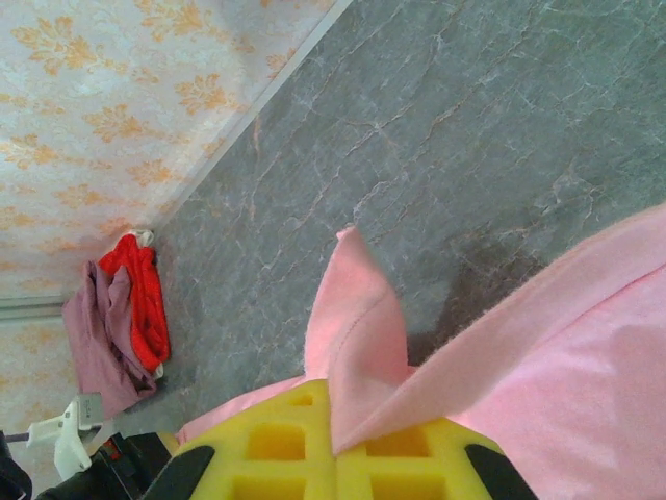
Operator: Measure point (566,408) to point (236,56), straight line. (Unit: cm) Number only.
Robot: 37.4
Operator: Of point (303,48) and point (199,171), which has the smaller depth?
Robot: point (303,48)
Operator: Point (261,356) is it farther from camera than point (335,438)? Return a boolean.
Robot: True
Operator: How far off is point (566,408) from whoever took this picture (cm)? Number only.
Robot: 20.3
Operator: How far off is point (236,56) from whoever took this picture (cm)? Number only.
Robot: 37.6
